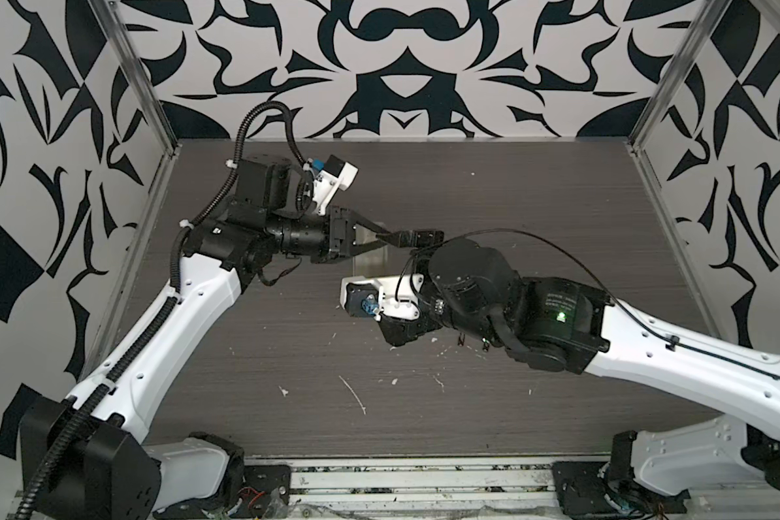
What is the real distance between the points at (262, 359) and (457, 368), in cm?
34.7
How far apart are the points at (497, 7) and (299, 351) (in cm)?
77.8
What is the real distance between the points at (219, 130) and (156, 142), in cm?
16.1
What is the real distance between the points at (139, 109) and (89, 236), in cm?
34.1
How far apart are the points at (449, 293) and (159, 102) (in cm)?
97.4
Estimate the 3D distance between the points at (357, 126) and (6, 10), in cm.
70.8
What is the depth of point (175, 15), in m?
1.016
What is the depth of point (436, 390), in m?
0.856
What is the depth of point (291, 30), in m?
1.046
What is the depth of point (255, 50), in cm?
108.6
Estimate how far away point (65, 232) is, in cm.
88.2
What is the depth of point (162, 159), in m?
1.268
